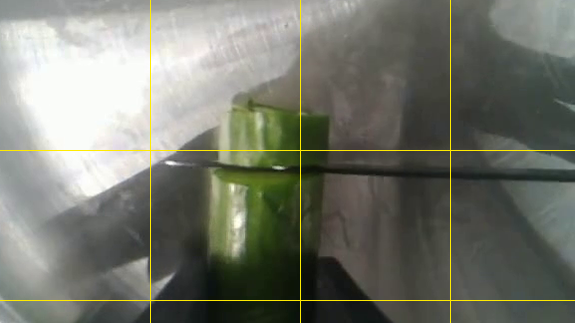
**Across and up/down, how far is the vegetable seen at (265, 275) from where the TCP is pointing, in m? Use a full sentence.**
Pointing the fingers straight at the vegetable seen at (265, 275) calls for a shift of 0.001 metres to the right and 0.015 metres up.

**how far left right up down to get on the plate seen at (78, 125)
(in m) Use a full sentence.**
Lining the jaws up with the plate seen at (78, 125) requires a translation of 0.044 metres to the left and 0.039 metres up.

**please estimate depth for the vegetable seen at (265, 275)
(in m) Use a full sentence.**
The scene depth at the vegetable seen at (265, 275) is 0.101 metres.

